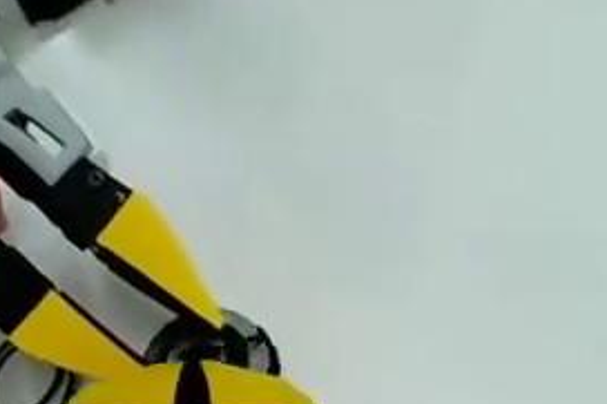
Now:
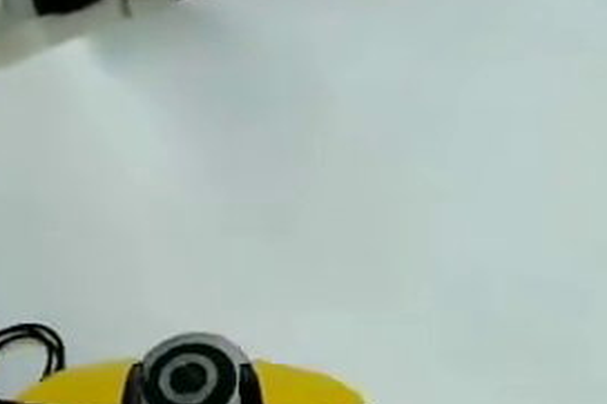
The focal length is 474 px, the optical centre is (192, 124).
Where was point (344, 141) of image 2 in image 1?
[340, 88]
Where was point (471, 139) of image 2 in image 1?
[471, 65]
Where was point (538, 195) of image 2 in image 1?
[550, 111]
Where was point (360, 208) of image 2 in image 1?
[365, 153]
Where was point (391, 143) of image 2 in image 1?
[389, 82]
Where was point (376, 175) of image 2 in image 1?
[377, 116]
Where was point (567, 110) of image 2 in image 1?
[566, 21]
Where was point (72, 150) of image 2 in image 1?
hidden
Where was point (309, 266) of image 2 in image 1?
[320, 221]
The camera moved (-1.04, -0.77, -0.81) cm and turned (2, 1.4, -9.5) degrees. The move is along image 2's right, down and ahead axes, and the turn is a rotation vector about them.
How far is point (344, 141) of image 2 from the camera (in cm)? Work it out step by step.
In image 1: (340, 88)
Lens distortion: too large to triangulate
Depth ~ 26.1 cm
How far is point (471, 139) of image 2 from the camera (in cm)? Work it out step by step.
In image 1: (471, 65)
Lens distortion: too large to triangulate
Depth ~ 23.2 cm
